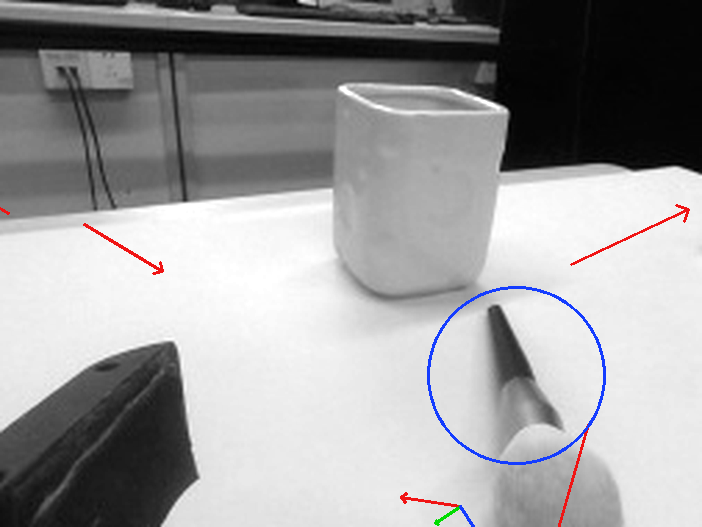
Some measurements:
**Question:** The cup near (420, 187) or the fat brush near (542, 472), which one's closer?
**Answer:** the fat brush

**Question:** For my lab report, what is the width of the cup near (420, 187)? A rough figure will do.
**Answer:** 9 centimeters

